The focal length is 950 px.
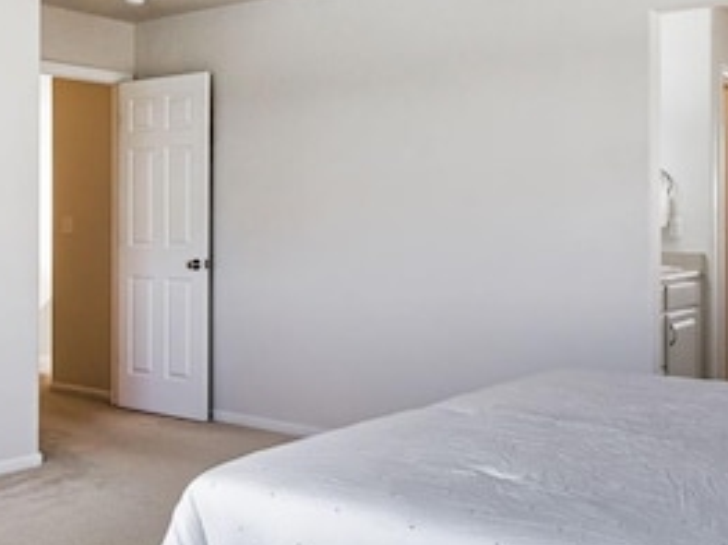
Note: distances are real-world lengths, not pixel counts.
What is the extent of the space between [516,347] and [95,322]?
341cm

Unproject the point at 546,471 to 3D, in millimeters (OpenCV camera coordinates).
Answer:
(360, 389, 1914)

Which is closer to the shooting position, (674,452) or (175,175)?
(674,452)

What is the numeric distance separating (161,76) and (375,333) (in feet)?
7.30

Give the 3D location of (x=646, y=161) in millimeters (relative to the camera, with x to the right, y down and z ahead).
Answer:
(1231, -488, 4141)

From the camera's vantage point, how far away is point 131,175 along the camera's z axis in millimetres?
6023

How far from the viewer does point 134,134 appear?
5.98m

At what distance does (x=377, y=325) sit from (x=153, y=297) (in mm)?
1670

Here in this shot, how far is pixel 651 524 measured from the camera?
1594 mm

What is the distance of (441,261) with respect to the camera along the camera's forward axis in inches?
189

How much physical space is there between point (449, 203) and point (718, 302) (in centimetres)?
177

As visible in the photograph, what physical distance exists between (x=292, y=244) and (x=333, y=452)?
11.2 feet

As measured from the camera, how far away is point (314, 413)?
5356 mm

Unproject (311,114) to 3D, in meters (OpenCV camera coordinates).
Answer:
(-0.29, -0.88, 5.26)

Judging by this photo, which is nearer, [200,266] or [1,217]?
[1,217]

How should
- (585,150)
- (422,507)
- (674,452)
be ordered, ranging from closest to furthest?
(422,507) < (674,452) < (585,150)

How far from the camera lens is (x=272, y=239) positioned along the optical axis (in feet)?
17.9

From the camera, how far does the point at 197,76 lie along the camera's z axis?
560 cm

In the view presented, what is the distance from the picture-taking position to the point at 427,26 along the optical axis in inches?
188

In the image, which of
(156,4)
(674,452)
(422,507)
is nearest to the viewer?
(422,507)

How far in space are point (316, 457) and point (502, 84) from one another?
295 centimetres

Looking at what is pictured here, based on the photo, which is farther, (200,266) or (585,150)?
(200,266)

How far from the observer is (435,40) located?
4.76m
